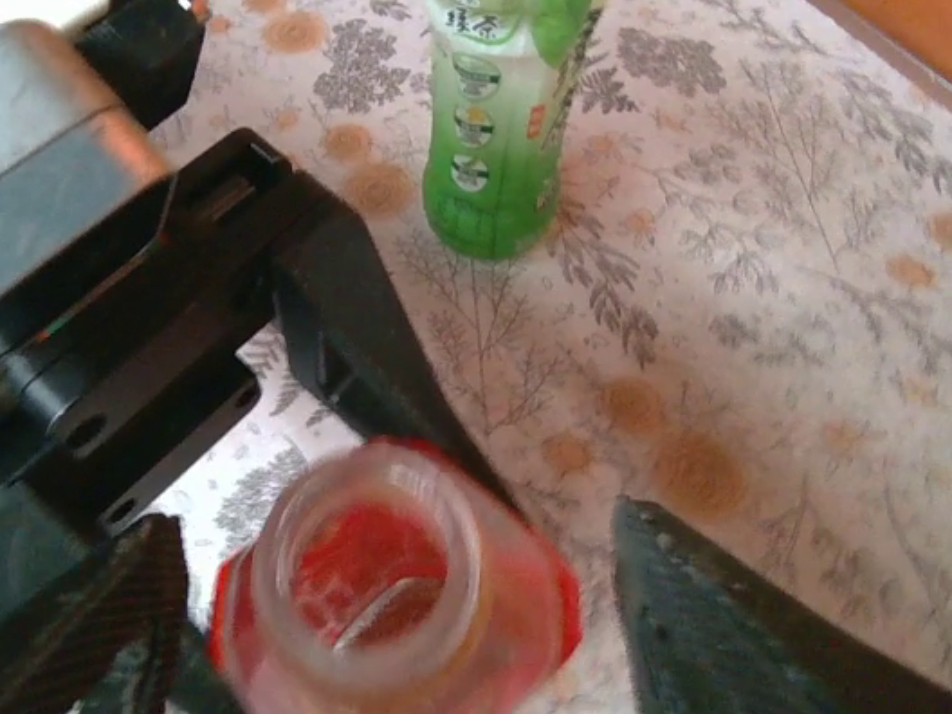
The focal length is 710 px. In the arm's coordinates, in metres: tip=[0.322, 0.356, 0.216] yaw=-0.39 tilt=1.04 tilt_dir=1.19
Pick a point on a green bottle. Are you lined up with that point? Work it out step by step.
Green bottle: pixel (509, 47)
Going straight down, the gripper lands at: (403, 580)
Error right in the image ≈ 0.039 m
Error up in the image ≈ 0.181 m
Image right, in the arm's axes = (cos(yaw), sin(yaw)) = (cos(-0.39), sin(-0.39)) = (0.925, -0.380)
Image up, in the arm's axes = (-sin(yaw), cos(yaw)) = (0.380, 0.925)
Move = error right · image right + error up · image up = 0.039 · (0.925, -0.380) + 0.181 · (0.380, 0.925) = (0.105, 0.153) m
New position = tip + move = (0.322, 0.356) + (0.105, 0.153) = (0.427, 0.509) m
Length of the move = √(0.105² + 0.153²) = 0.186 m
Lined up (within 0.02 m)? 0.186 ≥ 0.02, so no
